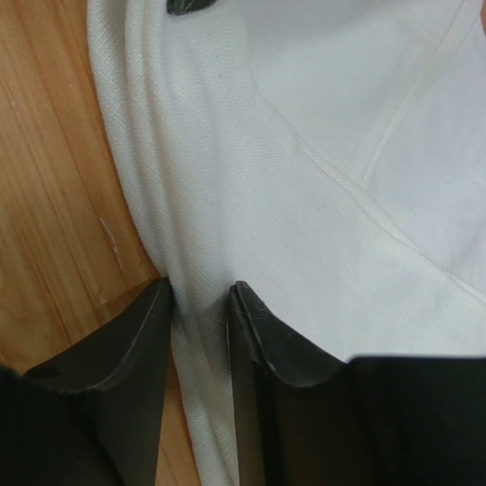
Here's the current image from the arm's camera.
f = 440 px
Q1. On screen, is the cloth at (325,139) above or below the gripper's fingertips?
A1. In the image, the cloth at (325,139) is above the gripper's fingertips.

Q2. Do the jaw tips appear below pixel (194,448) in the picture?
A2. No.

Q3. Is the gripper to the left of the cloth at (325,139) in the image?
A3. Yes.

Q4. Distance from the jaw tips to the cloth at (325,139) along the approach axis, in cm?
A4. The cloth at (325,139) is 7.2 cm ahead.

